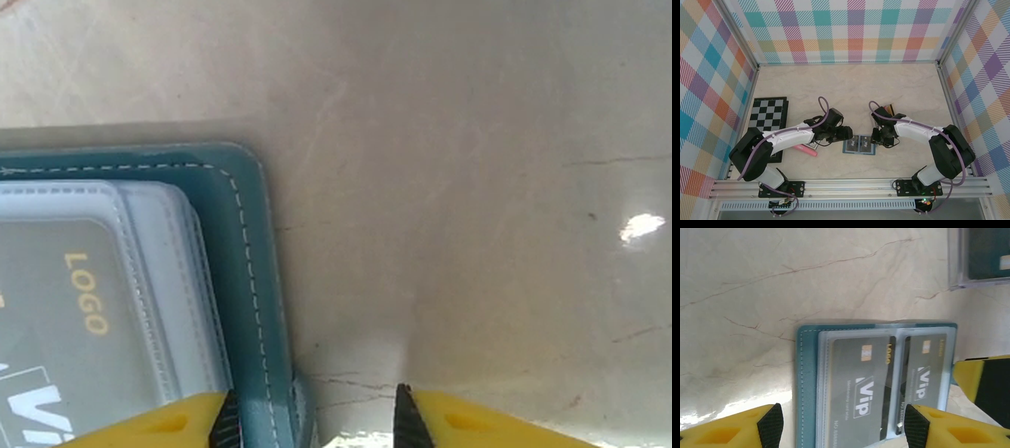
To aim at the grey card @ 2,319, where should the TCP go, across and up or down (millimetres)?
53 mm to the left / 11 mm up
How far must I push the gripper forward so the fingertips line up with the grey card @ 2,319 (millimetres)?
around 12 mm
